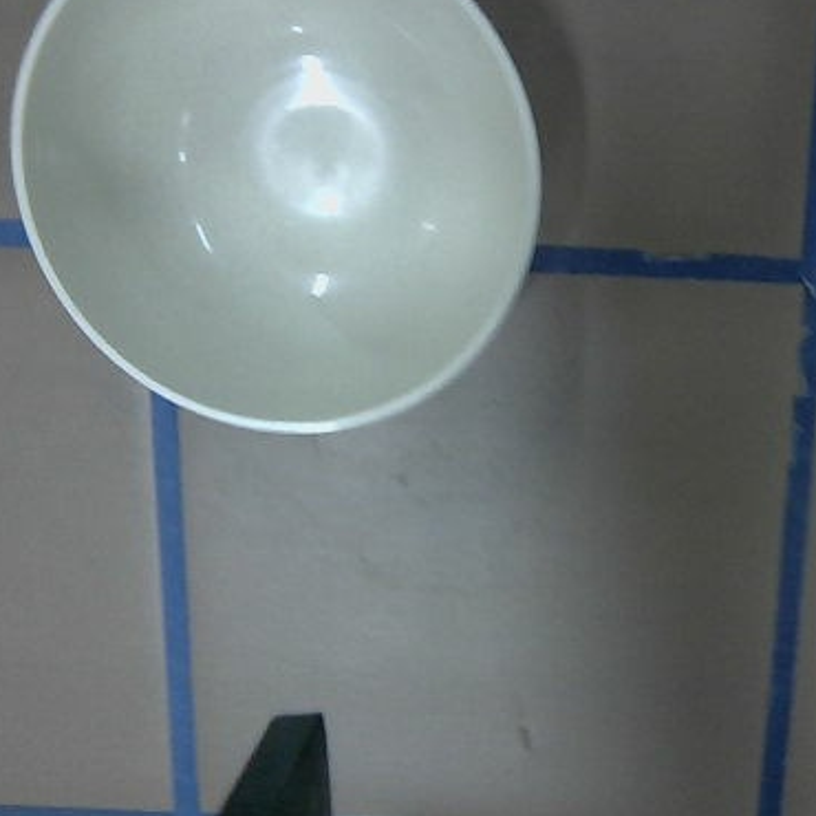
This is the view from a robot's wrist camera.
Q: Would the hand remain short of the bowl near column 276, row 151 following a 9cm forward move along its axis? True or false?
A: true
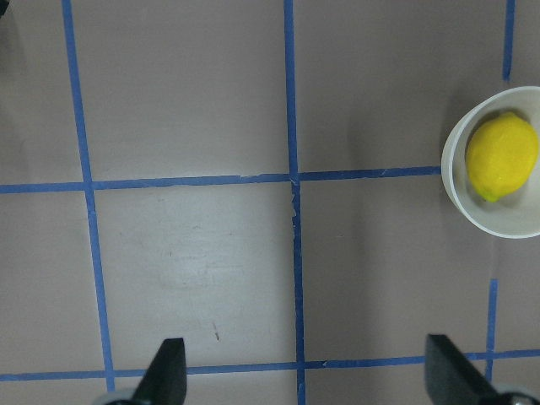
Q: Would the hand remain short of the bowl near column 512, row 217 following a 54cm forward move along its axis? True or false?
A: false
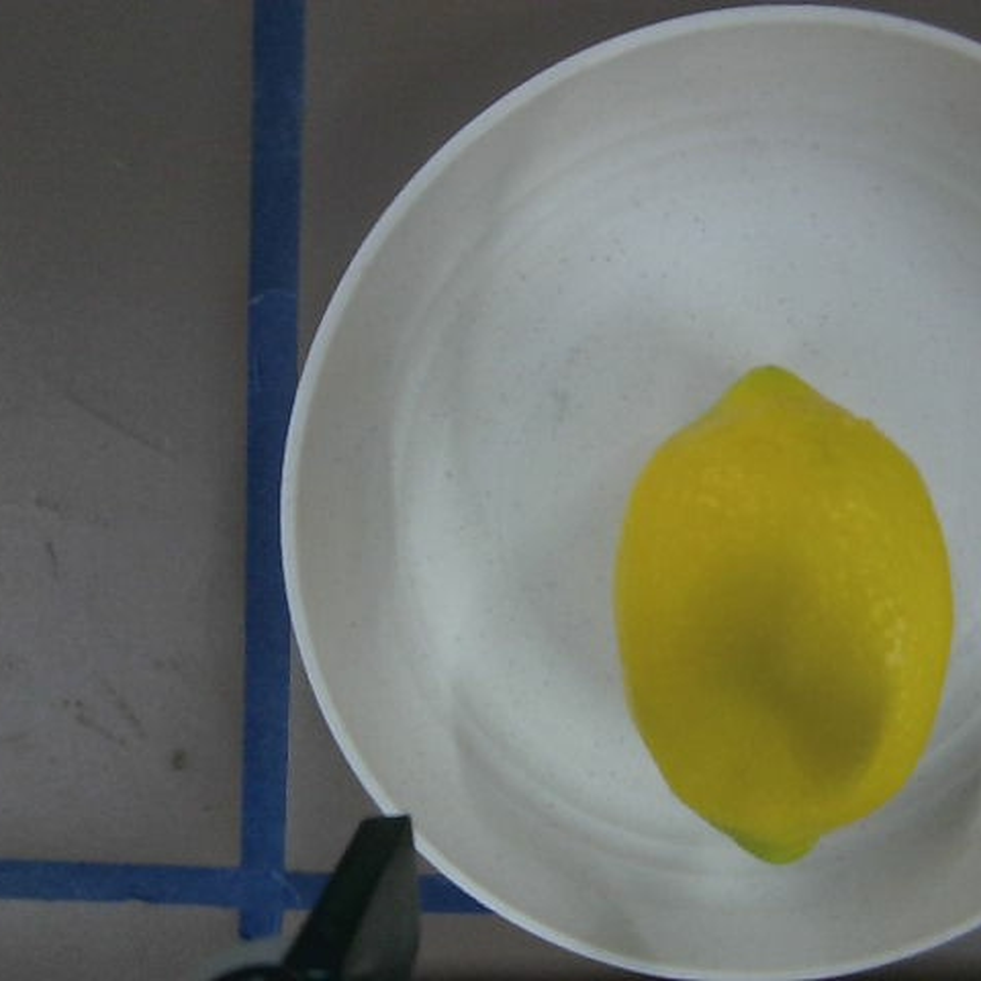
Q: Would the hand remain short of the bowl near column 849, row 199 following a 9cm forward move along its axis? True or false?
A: false
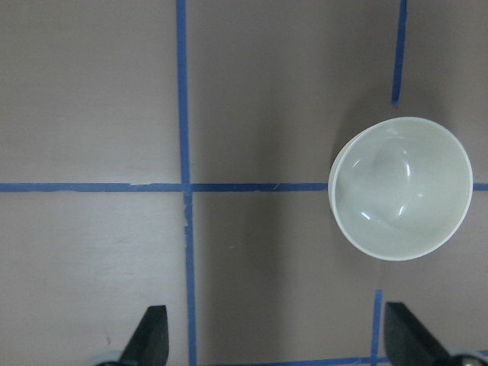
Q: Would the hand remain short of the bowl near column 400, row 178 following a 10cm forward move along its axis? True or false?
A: true
